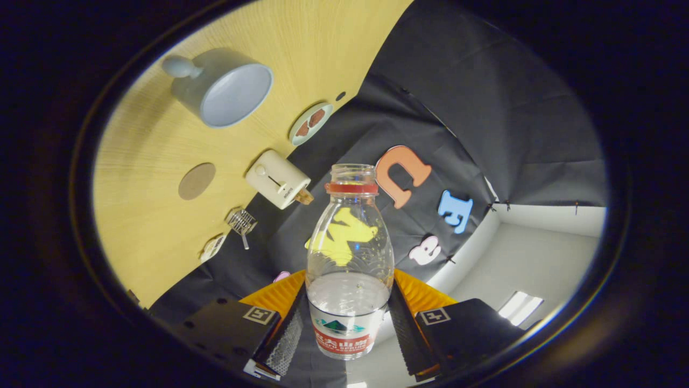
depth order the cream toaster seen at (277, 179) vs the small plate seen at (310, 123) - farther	The small plate.
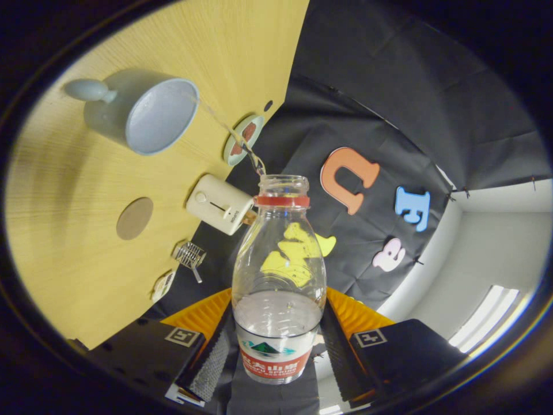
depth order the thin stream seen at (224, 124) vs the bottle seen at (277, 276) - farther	The thin stream.
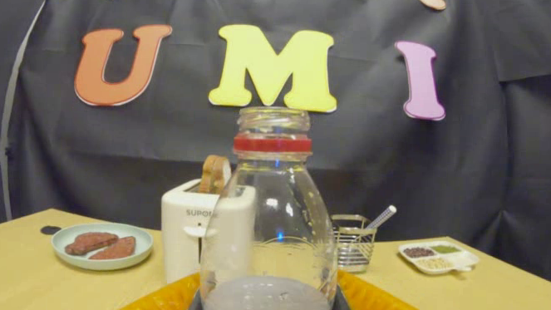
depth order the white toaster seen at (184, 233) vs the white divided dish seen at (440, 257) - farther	The white divided dish.
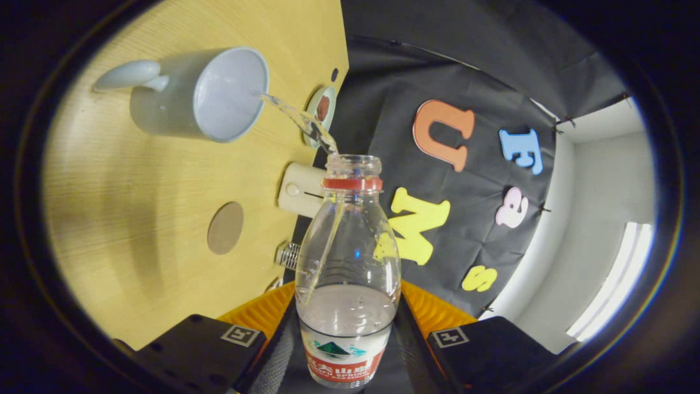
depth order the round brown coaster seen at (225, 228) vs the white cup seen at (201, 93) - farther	The round brown coaster.
